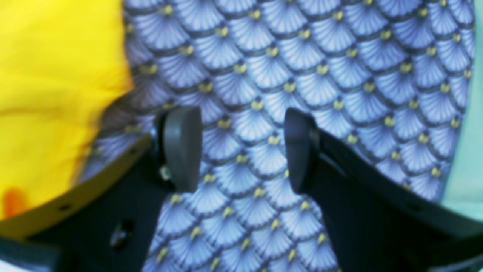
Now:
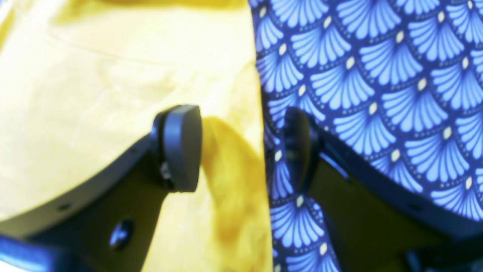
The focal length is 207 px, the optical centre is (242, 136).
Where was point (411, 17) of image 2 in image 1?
out of view
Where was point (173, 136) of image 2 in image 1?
moved
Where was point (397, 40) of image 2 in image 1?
out of view
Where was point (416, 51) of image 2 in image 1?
out of view
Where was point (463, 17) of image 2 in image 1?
out of view
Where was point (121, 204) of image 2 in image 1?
on the gripper
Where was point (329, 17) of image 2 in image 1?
out of view
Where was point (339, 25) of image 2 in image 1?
out of view
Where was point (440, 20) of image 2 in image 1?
out of view
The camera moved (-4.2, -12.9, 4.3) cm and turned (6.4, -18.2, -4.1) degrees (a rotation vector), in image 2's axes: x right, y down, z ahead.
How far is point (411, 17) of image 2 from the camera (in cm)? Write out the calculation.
Match in image 1: out of view, so can't triangulate
Depth by eye: about 10.9 cm
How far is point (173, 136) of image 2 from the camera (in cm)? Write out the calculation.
Match in image 1: it moved, so can't triangulate
Depth by eye: about 7.8 cm
